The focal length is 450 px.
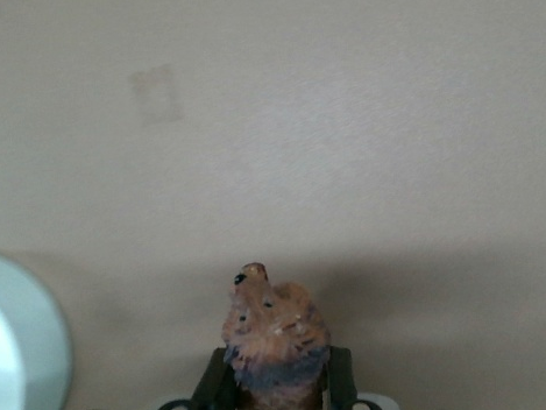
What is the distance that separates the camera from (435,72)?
21.5 centimetres

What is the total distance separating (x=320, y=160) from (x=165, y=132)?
0.079 meters

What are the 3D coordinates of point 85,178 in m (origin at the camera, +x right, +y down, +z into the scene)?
(-0.095, -0.013, 0.237)

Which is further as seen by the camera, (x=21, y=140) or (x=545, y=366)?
(x=21, y=140)

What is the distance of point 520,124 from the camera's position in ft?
0.688

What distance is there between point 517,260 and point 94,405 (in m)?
0.225

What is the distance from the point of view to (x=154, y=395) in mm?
233

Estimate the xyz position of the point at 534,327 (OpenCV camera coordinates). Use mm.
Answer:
(128, 60, 209)

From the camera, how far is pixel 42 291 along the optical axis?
23.6 cm

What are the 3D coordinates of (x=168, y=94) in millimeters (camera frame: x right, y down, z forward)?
(-52, -55, 231)

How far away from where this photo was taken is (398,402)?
0.715ft

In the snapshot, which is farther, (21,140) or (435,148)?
(21,140)

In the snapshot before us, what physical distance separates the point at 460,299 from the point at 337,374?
0.342 ft

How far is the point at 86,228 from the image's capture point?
0.777ft

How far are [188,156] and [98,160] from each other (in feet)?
0.152

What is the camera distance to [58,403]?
232 mm

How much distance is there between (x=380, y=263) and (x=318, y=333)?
0.093 metres

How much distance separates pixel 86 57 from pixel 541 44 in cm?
22.7

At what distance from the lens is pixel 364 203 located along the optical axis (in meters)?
0.219

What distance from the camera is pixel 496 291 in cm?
21.2
